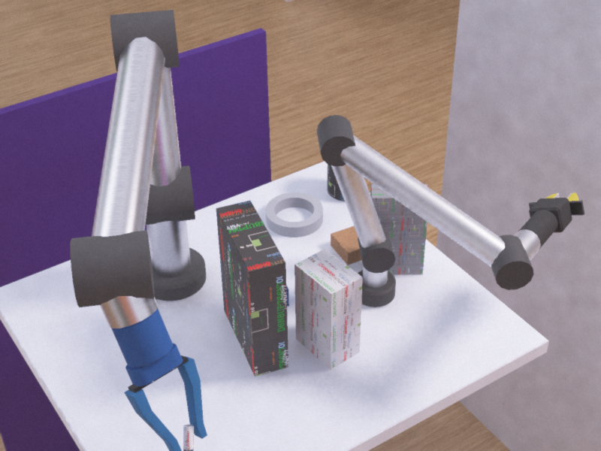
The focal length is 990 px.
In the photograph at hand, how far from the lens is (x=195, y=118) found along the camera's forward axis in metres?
2.134

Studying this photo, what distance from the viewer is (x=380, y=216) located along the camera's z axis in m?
1.687

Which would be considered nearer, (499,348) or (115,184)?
(115,184)

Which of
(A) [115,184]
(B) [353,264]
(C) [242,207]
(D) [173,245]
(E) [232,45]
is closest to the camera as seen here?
(A) [115,184]

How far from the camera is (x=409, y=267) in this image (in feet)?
5.764

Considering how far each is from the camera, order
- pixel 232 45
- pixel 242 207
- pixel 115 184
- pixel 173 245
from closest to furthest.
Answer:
pixel 115 184 → pixel 242 207 → pixel 173 245 → pixel 232 45

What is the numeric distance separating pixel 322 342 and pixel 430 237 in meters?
1.637

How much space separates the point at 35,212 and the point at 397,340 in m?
0.830

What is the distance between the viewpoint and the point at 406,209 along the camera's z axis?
66.03 inches

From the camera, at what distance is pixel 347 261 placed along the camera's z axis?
1785mm

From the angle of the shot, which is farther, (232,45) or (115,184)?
(232,45)

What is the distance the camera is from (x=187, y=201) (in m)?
1.613

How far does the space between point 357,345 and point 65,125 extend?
76.7 centimetres

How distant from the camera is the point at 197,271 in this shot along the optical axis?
1729mm

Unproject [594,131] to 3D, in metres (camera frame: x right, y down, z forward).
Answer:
(0.547, -0.174, 1.849)

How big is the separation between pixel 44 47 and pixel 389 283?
2897 millimetres

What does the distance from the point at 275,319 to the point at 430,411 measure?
0.280 metres

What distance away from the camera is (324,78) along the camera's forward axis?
12.973 feet

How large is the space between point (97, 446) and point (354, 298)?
446mm

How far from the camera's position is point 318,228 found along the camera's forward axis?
1.872 metres

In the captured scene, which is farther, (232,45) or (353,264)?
(232,45)

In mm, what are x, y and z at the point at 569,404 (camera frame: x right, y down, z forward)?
(599, 398, 2216)

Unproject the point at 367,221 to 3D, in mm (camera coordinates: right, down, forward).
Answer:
(108, -7, 1601)
